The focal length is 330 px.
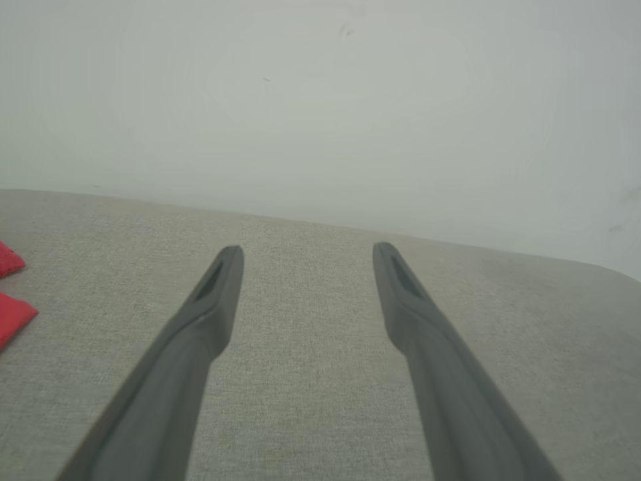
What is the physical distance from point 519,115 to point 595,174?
249mm

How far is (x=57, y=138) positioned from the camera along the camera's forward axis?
52.1 centimetres

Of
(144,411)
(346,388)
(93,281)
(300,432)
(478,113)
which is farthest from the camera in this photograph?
(478,113)

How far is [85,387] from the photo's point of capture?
20.6cm

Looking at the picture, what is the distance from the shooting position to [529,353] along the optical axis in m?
0.315

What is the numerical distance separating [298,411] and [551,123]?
0.670 metres

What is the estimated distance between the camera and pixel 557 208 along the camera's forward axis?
696mm

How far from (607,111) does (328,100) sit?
541mm

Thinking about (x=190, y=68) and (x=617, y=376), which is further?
(x=190, y=68)

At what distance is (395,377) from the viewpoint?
10.27 inches

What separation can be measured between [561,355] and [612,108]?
1.811 feet

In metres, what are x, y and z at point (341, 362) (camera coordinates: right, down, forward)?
(0.017, 0.097, 0.262)

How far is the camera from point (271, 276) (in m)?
0.335

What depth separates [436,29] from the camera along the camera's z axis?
0.493 metres

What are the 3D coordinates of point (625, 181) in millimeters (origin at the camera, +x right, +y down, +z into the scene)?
(668, -129, 681)

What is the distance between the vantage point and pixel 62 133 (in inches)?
20.36

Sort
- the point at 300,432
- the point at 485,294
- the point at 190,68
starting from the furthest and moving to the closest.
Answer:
the point at 190,68
the point at 485,294
the point at 300,432

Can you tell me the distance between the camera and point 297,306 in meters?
0.304

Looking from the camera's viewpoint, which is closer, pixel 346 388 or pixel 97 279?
pixel 346 388

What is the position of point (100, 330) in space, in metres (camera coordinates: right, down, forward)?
(-0.163, 0.066, 0.241)

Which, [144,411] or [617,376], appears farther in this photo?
[617,376]

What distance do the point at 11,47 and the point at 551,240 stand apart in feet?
3.493

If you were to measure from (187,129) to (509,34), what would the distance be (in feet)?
1.798
